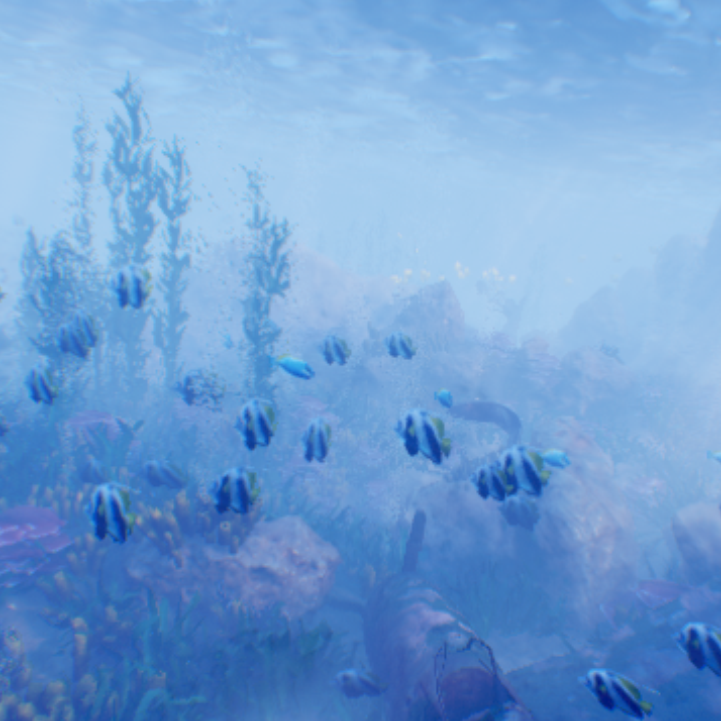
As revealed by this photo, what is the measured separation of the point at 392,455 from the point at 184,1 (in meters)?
16.2

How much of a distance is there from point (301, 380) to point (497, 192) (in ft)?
156

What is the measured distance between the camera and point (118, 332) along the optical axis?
55.6 feet

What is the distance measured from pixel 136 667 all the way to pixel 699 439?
55.6 feet

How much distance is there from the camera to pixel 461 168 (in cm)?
5241

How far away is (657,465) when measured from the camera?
17920mm

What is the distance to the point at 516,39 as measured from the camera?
20.8m

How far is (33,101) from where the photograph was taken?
4968 centimetres

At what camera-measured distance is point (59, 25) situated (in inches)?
1093

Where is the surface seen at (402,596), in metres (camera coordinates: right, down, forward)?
(0.63, 3.32, 8.86)

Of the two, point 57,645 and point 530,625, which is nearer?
point 57,645

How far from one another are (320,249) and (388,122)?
13.4 metres

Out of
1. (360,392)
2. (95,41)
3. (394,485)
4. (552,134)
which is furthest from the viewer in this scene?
(552,134)

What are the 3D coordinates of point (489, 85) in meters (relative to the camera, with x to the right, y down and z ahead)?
(5.46, -11.20, 26.68)

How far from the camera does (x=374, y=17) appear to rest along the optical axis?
20.9 metres

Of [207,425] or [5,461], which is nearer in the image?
[5,461]

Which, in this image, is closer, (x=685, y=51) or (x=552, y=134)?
(x=685, y=51)

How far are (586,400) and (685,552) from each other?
9.88 meters

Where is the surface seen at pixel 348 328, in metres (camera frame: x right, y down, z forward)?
(-0.36, -1.35, 28.64)

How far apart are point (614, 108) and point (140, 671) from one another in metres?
27.6

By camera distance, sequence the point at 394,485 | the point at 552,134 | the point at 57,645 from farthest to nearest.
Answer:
the point at 552,134 > the point at 394,485 > the point at 57,645

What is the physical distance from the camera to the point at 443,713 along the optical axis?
19.9 feet

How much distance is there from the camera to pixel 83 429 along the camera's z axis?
44.4 ft
